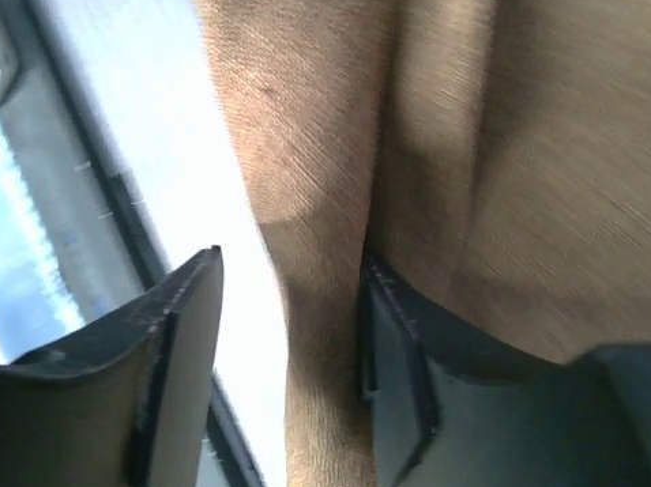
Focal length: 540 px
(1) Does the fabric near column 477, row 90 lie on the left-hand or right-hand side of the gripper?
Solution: Right.
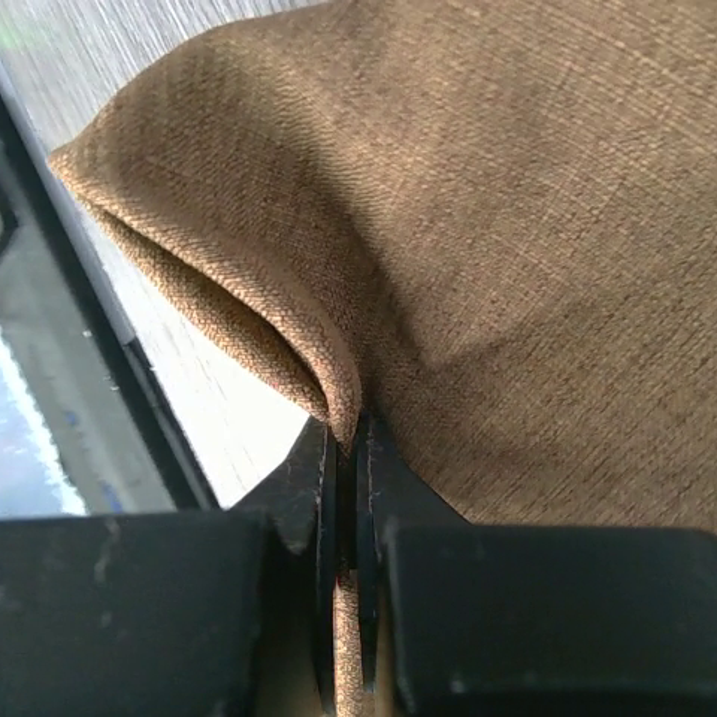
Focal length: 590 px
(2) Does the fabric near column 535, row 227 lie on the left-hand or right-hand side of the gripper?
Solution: Right.
